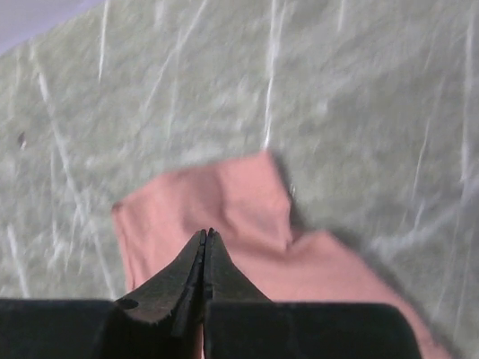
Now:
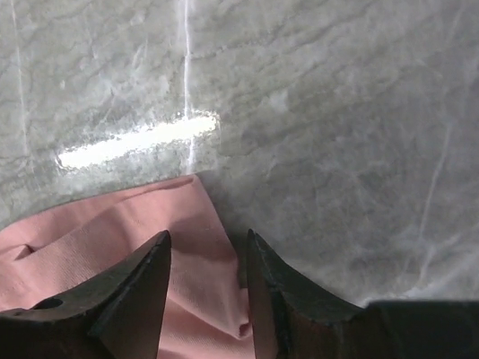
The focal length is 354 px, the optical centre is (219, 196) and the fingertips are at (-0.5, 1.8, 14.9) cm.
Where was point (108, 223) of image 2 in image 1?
[211, 180]
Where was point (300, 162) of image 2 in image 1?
[334, 142]
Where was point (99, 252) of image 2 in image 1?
[202, 197]
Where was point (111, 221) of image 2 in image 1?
[213, 178]
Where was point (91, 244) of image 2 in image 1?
[198, 193]
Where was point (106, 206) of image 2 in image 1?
[210, 170]
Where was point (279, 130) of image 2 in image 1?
[322, 122]
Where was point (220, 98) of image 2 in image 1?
[287, 103]
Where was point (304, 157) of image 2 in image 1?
[337, 139]
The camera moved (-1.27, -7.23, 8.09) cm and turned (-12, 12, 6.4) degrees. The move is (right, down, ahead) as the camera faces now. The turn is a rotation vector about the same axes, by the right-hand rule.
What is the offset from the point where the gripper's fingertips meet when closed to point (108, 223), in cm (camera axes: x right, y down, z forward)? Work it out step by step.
Same point in image 1: (211, 180)
Lens distortion: small
Corrected for the turn = (211, 180) rotated by (12, -12, -6.4) degrees = (128, 108)
Shift in y = 108 - 223 = -115 px
Pixels from centre = 108 - 196 = -88 px
Depth = (focal length × move down - pixels from centre × move ahead) / shift = (354 × (-7.23) - (-88) × 8.09) / (-115) = (-2559.42 - (-711.92)) / (-115) = -1847.5 / (-115) = 16.1 cm
Right of the camera = (x - centre x) × depth / focal length = (108 - 219) × 16.1 / 354 = -5.0 cm
Down from the camera = (y - centre y) × depth / focal length = (223 - 196) × 16.1 / 354 = 1.2 cm
From the fingertips = (right, down, depth) - fingertips = (-5.0, 1.2, 16.1) - (-0.5, 1.8, 14.9) = (-4.5, -0.6, 1.2) cm
Between the fingers? maybe
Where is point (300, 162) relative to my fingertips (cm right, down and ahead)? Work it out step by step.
Same point in image 1: (334, 142)
Lens distortion: small
Corrected for the turn = (334, 142) rotated by (12, -12, -6.4) degrees = (249, 58)
Shift in y = 58 - 162 = -104 px
Pixels from centre = 58 - 196 = -138 px
Depth = (focal length × move down - pixels from centre × move ahead) / shift = (354 × (-7.23) - (-138) × 8.09) / (-104) = (-2559.42 - (-1116.42)) / (-104) = -1443 / (-104) = 13.9 cm
Right of the camera = (x - centre x) × depth / focal length = (300 - 219) × 13.9 / 354 = 3.2 cm
Down from the camera = (y - centre y) × depth / focal length = (162 - 196) × 13.9 / 354 = -1.3 cm
From the fingertips = (right, down, depth) - fingertips = (3.2, -1.3, 13.9) - (-0.5, 1.8, 14.9) = (3.7, -3.1, -1.0) cm
Between the fingers? no
